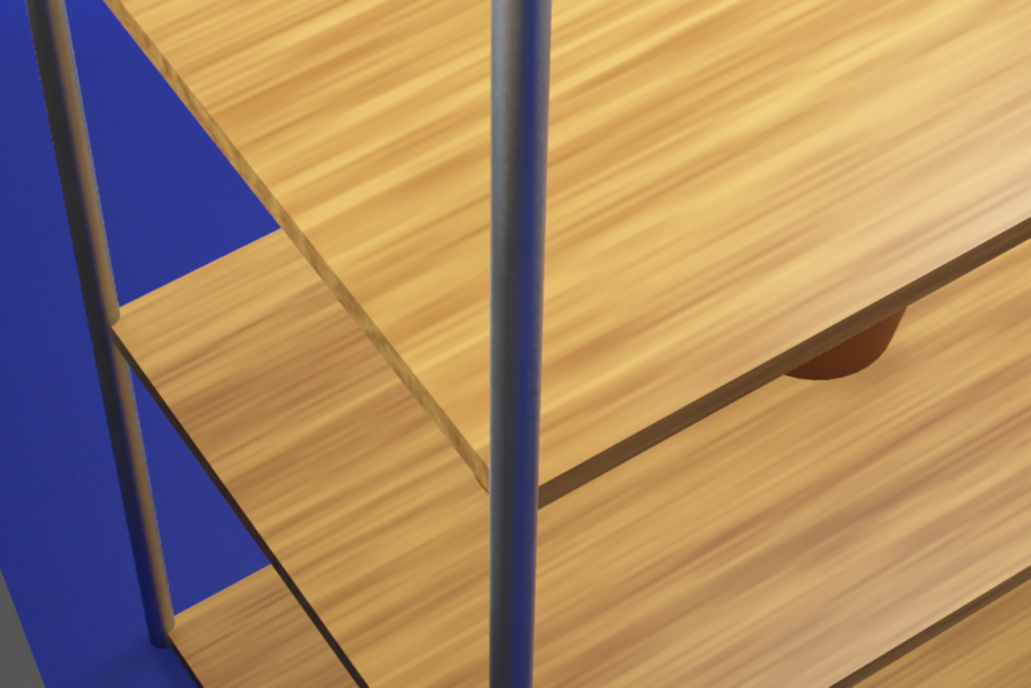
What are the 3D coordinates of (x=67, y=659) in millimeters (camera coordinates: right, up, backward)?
(-187, -131, -1127)

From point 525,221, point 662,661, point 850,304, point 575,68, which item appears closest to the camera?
point 525,221

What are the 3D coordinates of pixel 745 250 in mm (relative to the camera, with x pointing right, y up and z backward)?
(60, 24, -706)

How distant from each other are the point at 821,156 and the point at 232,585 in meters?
0.482

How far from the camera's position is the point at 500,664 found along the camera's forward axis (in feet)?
2.335

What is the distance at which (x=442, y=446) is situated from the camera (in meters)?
0.924

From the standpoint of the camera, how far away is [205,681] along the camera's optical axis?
3.638 ft

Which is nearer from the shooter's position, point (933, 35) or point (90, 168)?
point (933, 35)

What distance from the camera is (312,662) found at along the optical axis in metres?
1.114

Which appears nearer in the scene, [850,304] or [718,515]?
[850,304]

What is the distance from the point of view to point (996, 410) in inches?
36.80

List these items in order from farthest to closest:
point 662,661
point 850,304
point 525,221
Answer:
1. point 662,661
2. point 850,304
3. point 525,221

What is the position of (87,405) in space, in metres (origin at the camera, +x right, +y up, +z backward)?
(-0.191, -0.027, -1.204)

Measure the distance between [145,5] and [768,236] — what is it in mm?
188

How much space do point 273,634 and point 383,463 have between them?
0.225m

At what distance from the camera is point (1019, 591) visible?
3.733 feet

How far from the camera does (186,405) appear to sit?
3.061 ft

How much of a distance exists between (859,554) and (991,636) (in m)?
0.246

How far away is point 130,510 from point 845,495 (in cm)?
29.3

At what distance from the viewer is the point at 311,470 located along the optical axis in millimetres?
917

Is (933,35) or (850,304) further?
(933,35)

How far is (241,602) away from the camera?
3.712ft

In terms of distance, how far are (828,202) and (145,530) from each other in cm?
42.6
